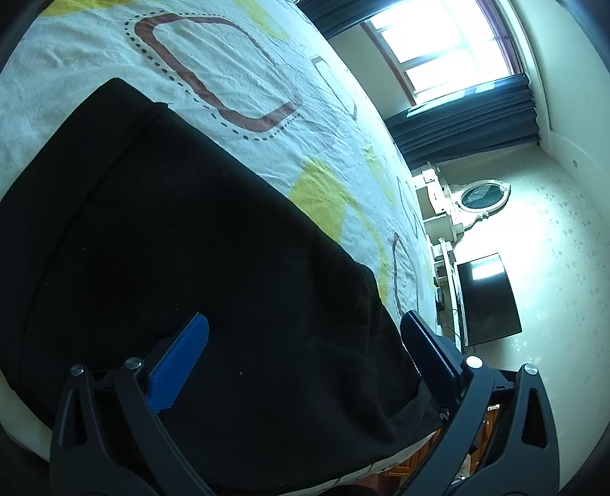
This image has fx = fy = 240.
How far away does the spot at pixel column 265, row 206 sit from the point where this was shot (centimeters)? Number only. 14.7
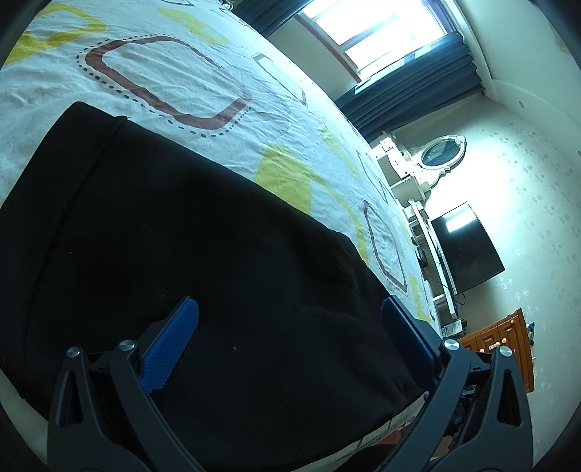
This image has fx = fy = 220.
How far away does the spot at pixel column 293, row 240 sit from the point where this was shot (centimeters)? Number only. 18.5
